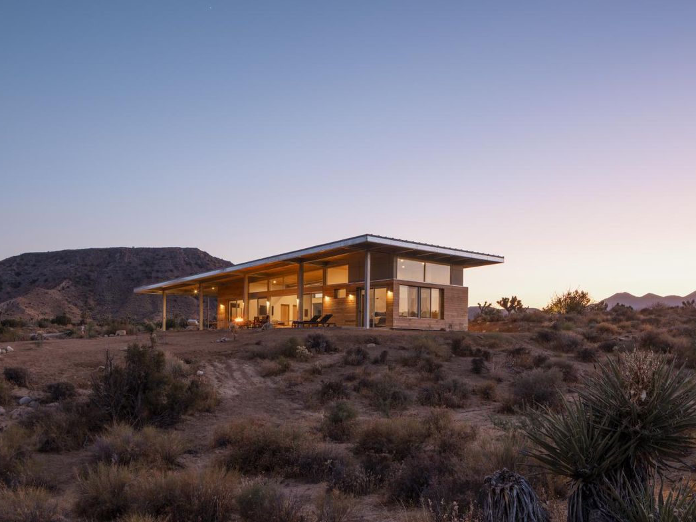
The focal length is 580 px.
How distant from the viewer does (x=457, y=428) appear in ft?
35.6

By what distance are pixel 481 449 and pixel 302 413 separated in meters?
6.52

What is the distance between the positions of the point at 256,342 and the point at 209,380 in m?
6.28

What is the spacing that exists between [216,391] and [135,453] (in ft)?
19.9

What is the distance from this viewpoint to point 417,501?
779 centimetres

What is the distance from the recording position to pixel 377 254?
30.1m

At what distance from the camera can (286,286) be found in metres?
38.4

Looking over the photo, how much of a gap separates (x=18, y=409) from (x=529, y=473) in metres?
11.8

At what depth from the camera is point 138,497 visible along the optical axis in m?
7.48

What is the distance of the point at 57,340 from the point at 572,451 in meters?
28.9

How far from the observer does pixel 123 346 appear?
23114 mm

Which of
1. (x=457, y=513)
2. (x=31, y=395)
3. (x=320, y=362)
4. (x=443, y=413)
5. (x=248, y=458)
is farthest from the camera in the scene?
(x=320, y=362)

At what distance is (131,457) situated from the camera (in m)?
9.79

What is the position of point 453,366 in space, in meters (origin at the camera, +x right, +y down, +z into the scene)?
(3.55, 3.59, 19.77)

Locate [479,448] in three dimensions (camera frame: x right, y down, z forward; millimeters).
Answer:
(2013, 2879, 8957)

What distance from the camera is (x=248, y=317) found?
3808 cm

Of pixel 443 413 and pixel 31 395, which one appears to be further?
pixel 31 395

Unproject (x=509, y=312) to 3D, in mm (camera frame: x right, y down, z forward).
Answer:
(12901, 4169, 46873)

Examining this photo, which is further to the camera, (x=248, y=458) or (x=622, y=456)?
(x=248, y=458)

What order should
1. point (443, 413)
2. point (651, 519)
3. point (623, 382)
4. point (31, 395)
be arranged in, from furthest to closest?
point (31, 395), point (443, 413), point (623, 382), point (651, 519)

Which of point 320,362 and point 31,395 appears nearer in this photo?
point 31,395

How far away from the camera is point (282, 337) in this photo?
23.9 meters

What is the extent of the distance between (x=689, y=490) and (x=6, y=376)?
52.6ft
